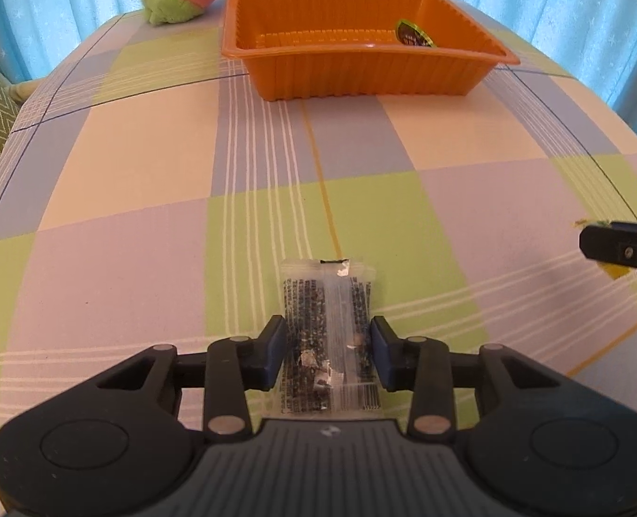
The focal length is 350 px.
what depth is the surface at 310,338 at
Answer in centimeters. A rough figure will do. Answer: 15 cm.
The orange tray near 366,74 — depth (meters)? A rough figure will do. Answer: 0.27 m.
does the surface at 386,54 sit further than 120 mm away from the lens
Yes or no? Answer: Yes.
